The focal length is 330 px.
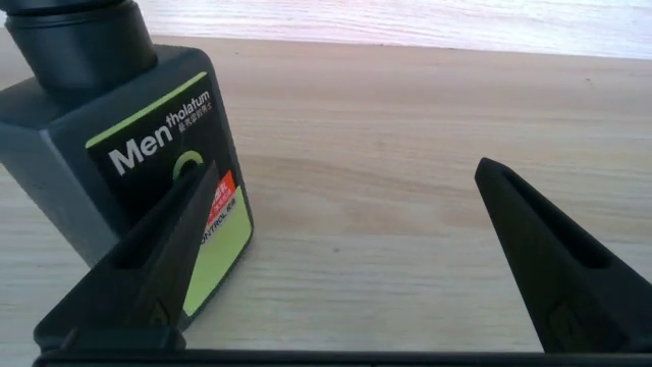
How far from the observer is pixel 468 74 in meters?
0.33

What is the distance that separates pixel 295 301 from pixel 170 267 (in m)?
0.07

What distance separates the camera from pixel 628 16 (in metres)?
0.35

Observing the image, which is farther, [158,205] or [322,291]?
[322,291]

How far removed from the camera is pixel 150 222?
86 mm

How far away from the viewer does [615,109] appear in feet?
0.93

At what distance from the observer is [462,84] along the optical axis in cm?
30.9

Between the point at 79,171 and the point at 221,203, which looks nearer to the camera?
the point at 79,171

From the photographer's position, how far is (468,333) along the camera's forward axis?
5.36 inches

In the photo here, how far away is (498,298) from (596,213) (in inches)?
3.77

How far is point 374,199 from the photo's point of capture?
18.9 centimetres

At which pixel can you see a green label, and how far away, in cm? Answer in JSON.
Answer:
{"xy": [122, 184], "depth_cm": 9.2}

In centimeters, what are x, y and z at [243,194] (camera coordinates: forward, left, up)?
(15.0, 3.7, -0.4)

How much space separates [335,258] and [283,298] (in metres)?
0.03

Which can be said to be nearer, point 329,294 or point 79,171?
point 79,171

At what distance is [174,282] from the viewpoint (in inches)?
3.30

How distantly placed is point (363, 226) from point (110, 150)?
0.12 m

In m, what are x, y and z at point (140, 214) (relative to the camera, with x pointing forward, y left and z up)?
(0.099, 0.056, -0.009)
